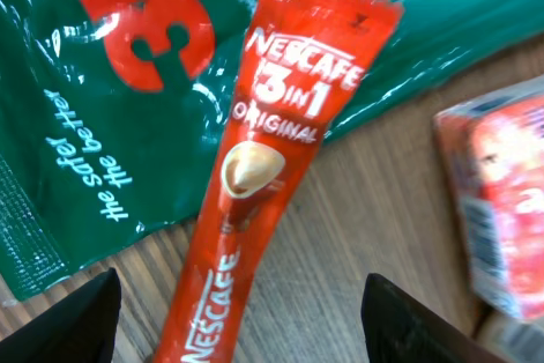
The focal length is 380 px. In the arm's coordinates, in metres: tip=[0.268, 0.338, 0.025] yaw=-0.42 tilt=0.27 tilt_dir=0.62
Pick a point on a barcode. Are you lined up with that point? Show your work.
Barcode: pixel (477, 212)
Going straight down, the gripper lands at: (234, 267)
Offset right in the picture ≈ 0.081 m
Offset up in the picture ≈ 0.011 m
Picture right, in the arm's axes = (cos(yaw), sin(yaw)) = (cos(-0.42), sin(-0.42)) = (0.913, -0.408)
Picture up, in the arm's axes = (-sin(yaw), cos(yaw)) = (0.408, 0.913)
Move = offset right * picture right + offset up * picture up = 0.081 * (0.913, -0.408) + 0.011 * (0.408, 0.913) = (0.078, -0.023) m
Goal = tip + move = (0.268, 0.338) + (0.078, -0.023) = (0.346, 0.315) m
Distance to move = sqrt(0.078^2 + (-0.023)^2) = 0.081 m
Lined up (within 0.02 m)? 0.081 >= 0.02, so no
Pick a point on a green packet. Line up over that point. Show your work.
Green packet: pixel (58, 50)
Going straight down, the gripper lands at: (234, 267)
Offset right in the picture ≈ -0.046 m
Offset up in the picture ≈ 0.061 m
Picture right, in the arm's axes = (cos(yaw), sin(yaw)) = (cos(-0.42), sin(-0.42)) = (0.913, -0.408)
Picture up, in the arm's axes = (-sin(yaw), cos(yaw)) = (0.408, 0.913)
Move = offset right * picture right + offset up * picture up = -0.046 * (0.913, -0.408) + 0.061 * (0.408, 0.913) = (-0.017, 0.074) m
Goal = tip + move = (0.268, 0.338) + (-0.017, 0.074) = (0.251, 0.412) m
Distance to move = sqrt((-0.017)^2 + 0.074^2) = 0.076 m
Lined up already (within 0.02 m)? 0.076 >= 0.02, so no
